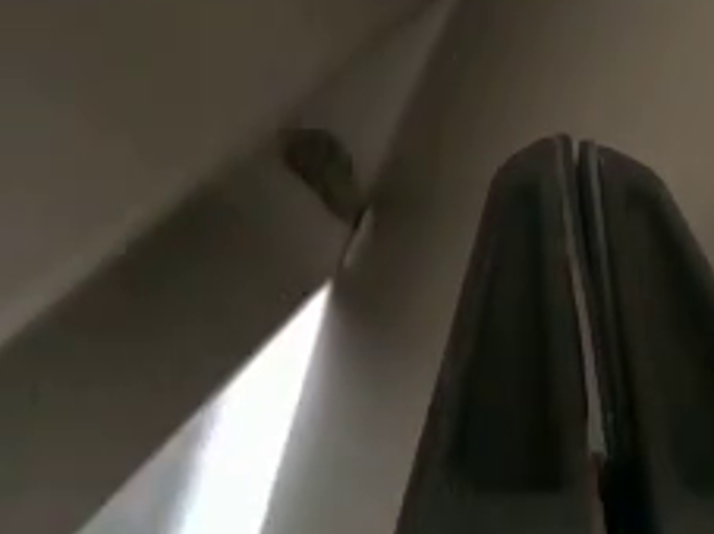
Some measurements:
How far away does point x=174, y=161 sit from the point where this was shot? A rough figure will do. Tell me briefly.
Depth: 395 millimetres.
How far away does point x=328, y=36 sit from the point where this was shot? A rough figure will do. Tell me briefly.
Depth: 458 millimetres.
How far away does point x=391, y=139 sit from the point where this was shot? A rough figure will do. Tell me briefly.
Depth: 607 millimetres.
How far away does point x=70, y=17 sit from the point where this was shot? A rough figure will do. Tell me briefly.
Depth: 417 millimetres.
How far away does point x=237, y=234 sit from the point where this was shot? A rough figure will do. Tell me briefly.
Depth: 700 millimetres.
How far away does point x=259, y=234 sit from the point where this was shot? A rough figure will do. Tell me briefly.
Depth: 696 millimetres.
Would you say point x=14, y=475 sits under 1000 millimetres away from the camera? Return a boolean.
true
Point x=237, y=234 from point x=70, y=17, distance? A rough figure will do. Tell me briefly.
295 millimetres
